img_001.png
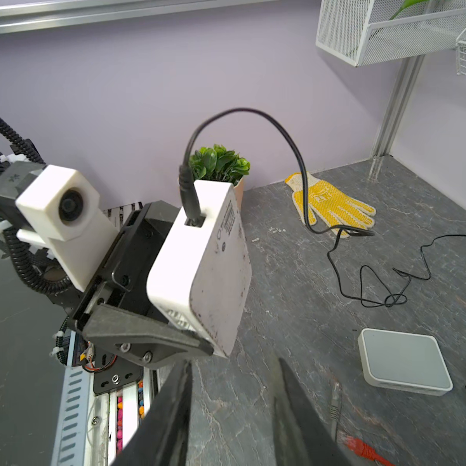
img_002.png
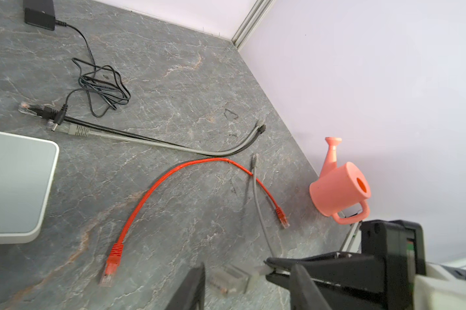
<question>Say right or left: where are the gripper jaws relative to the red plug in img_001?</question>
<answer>Left.</answer>
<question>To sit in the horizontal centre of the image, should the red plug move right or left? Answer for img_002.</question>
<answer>Right.</answer>
